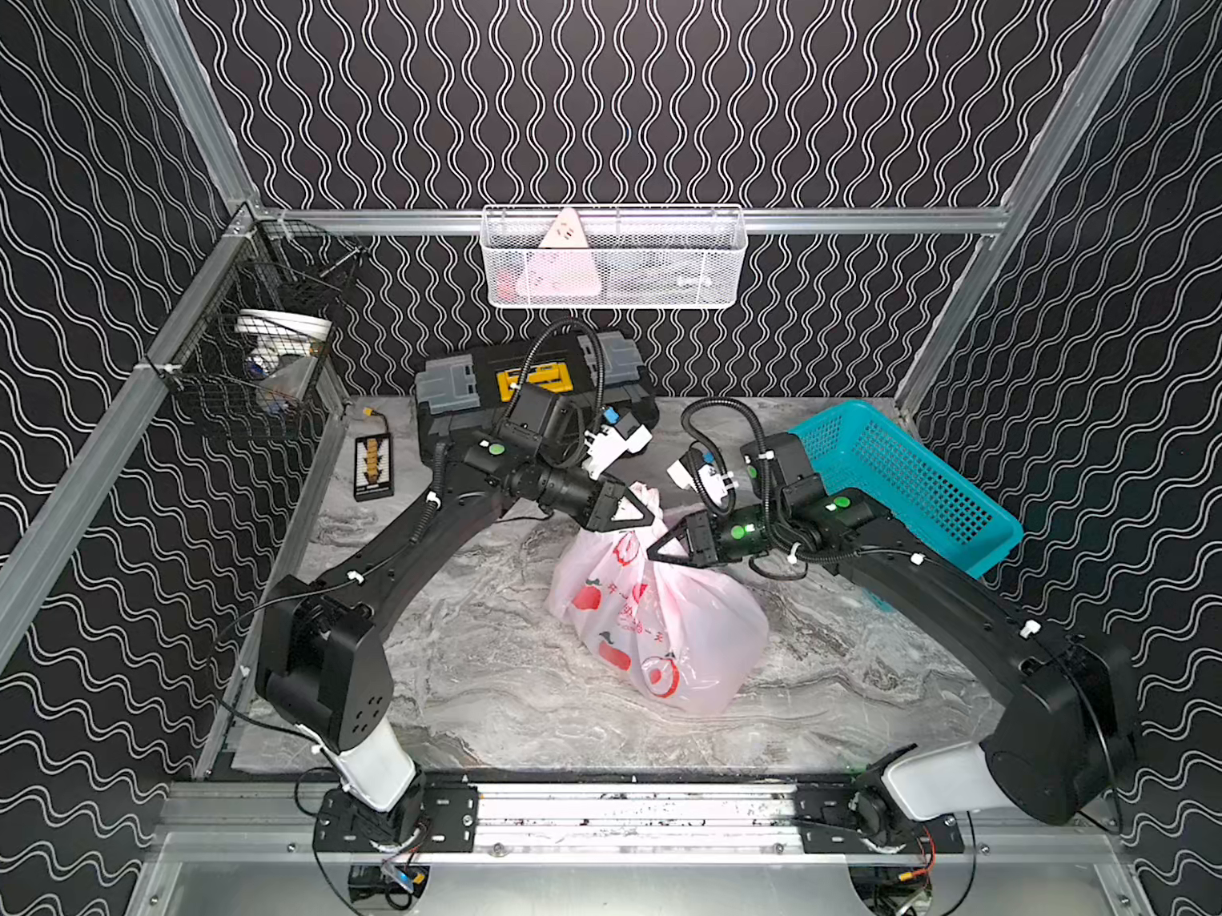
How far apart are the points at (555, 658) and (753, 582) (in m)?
0.34
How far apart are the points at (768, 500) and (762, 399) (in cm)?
64.5
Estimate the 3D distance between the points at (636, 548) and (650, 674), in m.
0.17
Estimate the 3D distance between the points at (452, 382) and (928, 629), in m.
0.78
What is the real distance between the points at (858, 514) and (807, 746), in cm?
41.1
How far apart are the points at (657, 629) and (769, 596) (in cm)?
26.2
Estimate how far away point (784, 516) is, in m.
0.62
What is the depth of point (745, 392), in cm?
126.6
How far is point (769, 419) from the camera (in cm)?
120.3
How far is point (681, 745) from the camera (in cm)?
81.9
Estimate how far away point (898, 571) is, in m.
0.53
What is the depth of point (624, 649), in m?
0.80
